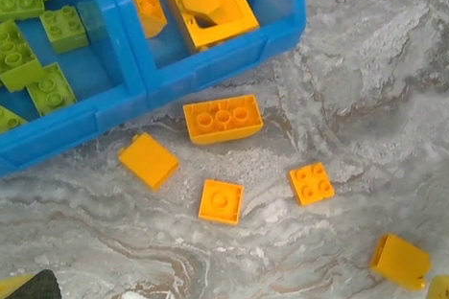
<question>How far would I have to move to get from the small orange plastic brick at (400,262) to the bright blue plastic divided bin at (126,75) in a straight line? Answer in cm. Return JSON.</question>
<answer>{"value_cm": 25.9}</answer>
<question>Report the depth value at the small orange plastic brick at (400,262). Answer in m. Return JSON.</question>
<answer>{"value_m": 0.303}</answer>
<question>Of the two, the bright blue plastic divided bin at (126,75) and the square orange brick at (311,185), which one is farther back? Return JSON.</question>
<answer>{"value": "square orange brick"}</answer>
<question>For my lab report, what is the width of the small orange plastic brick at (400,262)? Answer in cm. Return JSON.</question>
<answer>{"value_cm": 4.2}</answer>
